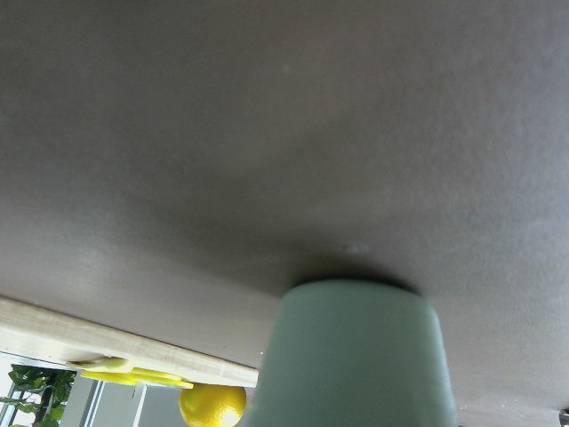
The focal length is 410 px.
depth from camera for the point at (243,342)
A: 42.2cm
B: 18.1cm
C: 27.6cm
C: 27.6cm

Estimate how far from the lens the point at (525,345) is.
A: 18.2cm
B: 47.4cm
C: 76.5cm
D: 29.3cm
A: 18.2cm

Between the point at (35,278) and the point at (86,124), how far is it?
A: 15.3cm
B: 10.5cm
C: 7.3cm
A: 15.3cm

For this photo, is the point at (35,278) or the point at (86,124) closer to the camera?
A: the point at (86,124)
B: the point at (35,278)
A: the point at (86,124)

Find the depth of the point at (307,132).
A: 7.3cm
B: 11.7cm
C: 2.8cm
D: 4.6cm
A: 7.3cm

